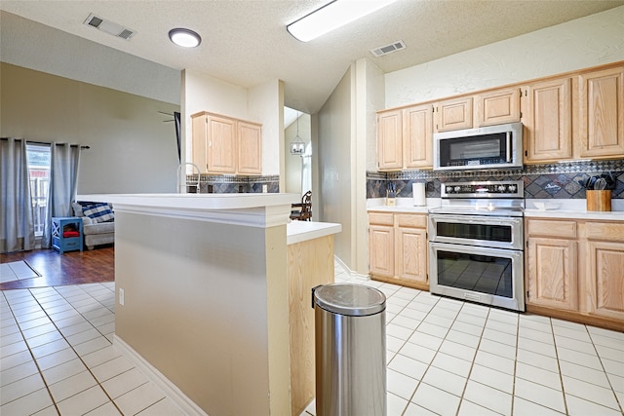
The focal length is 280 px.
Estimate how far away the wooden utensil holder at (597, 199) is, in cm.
248.6
